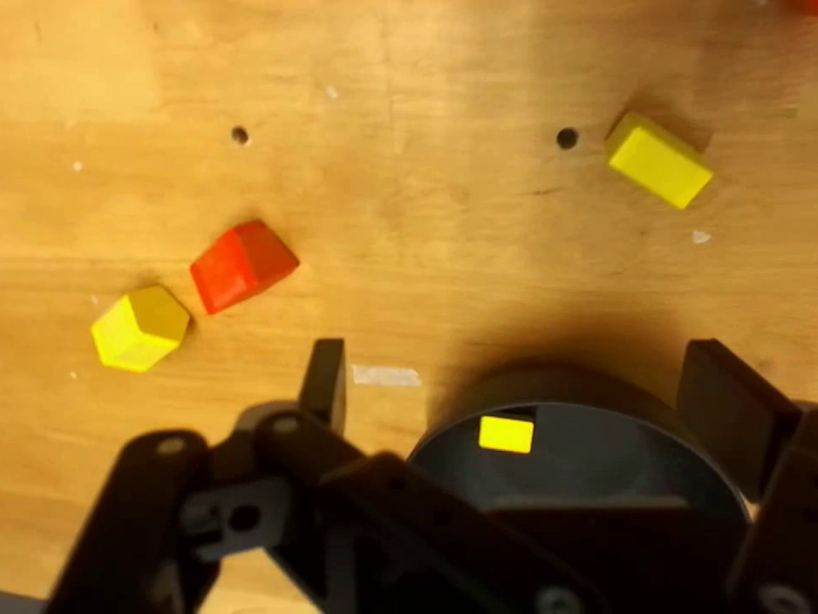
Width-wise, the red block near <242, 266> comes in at 3.6 cm.
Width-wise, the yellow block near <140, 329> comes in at 5.5 cm.
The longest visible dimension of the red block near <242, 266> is 5.1 cm.
